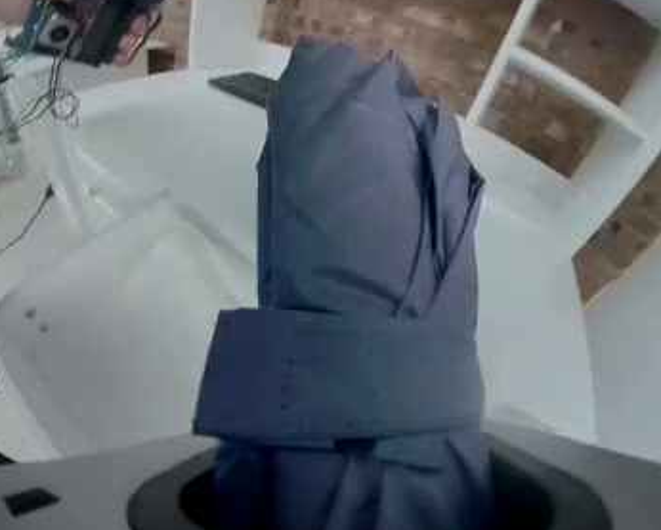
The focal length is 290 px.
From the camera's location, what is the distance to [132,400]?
0.849 ft

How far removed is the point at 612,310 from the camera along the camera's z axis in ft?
1.89

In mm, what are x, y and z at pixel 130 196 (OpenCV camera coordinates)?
(-285, -98, 372)

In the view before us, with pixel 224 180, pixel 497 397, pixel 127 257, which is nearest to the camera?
pixel 497 397

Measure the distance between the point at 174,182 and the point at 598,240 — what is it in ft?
3.28

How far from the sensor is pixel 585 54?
0.43m

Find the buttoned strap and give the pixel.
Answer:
(341, 374)

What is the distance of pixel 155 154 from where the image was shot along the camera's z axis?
40.2 centimetres

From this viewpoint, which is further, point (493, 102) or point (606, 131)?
point (493, 102)

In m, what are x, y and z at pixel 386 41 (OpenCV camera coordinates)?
(0.140, -0.615, 0.672)

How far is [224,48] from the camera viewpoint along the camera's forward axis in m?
0.71

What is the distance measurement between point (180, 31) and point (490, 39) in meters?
1.16

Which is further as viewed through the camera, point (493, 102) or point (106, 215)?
point (493, 102)

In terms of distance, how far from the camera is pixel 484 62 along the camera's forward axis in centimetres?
57.8

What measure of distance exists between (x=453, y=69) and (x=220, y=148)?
61.5 cm

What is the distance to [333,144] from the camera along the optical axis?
84 mm

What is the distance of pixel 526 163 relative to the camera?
587mm

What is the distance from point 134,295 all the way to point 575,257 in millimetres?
1030
